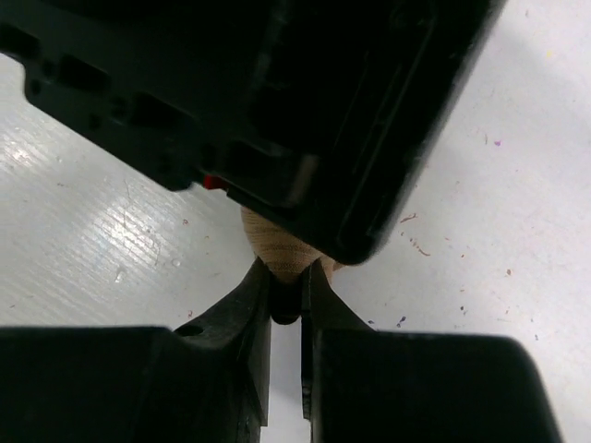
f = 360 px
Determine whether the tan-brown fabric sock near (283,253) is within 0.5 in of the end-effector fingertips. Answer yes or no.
No
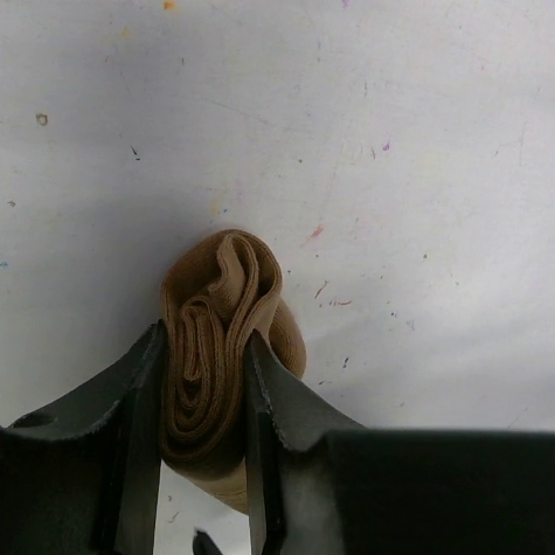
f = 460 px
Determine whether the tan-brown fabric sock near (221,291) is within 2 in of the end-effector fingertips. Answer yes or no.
Yes
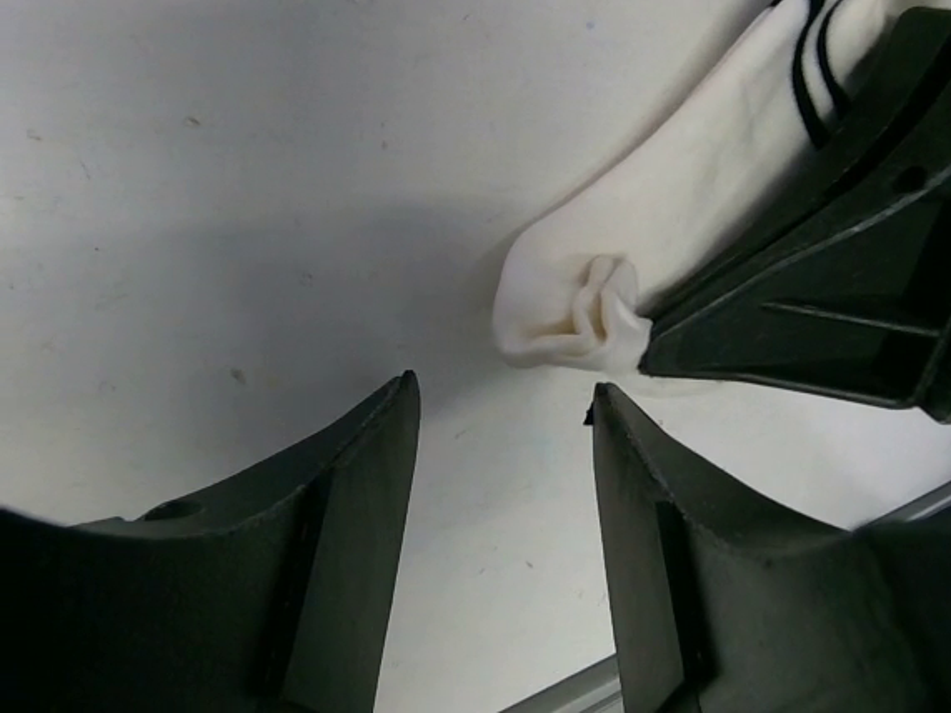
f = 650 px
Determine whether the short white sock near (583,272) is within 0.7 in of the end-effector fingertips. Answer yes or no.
No
